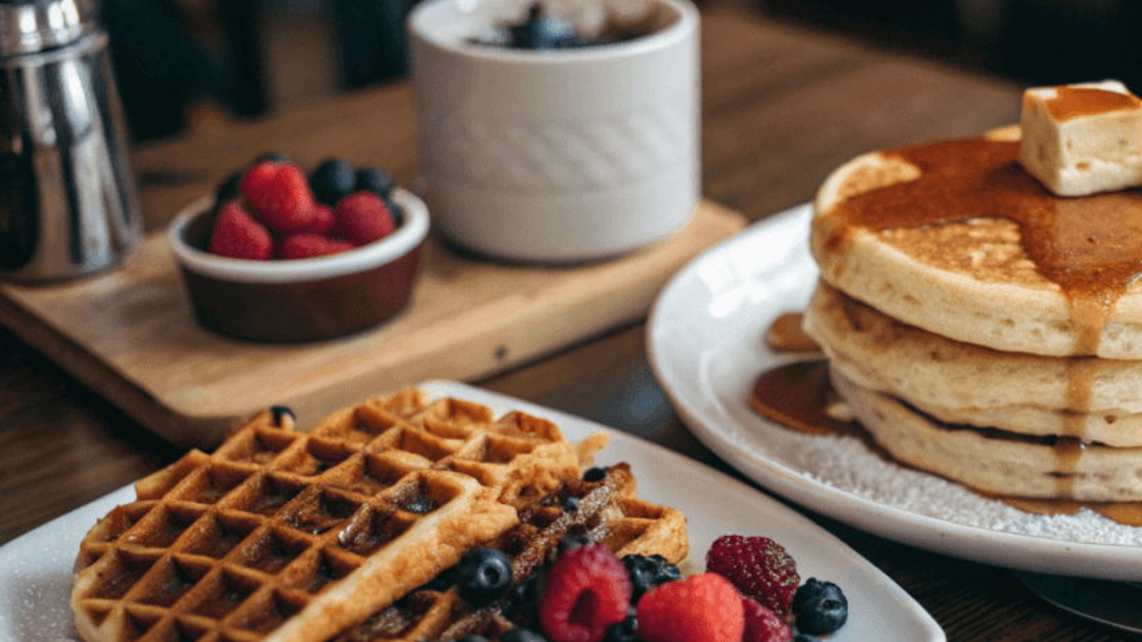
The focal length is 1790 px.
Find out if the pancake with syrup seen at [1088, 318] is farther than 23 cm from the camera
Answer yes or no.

yes

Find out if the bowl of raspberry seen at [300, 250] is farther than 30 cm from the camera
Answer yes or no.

yes

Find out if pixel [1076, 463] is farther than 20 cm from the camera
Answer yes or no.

yes

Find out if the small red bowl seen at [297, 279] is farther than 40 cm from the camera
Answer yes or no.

yes

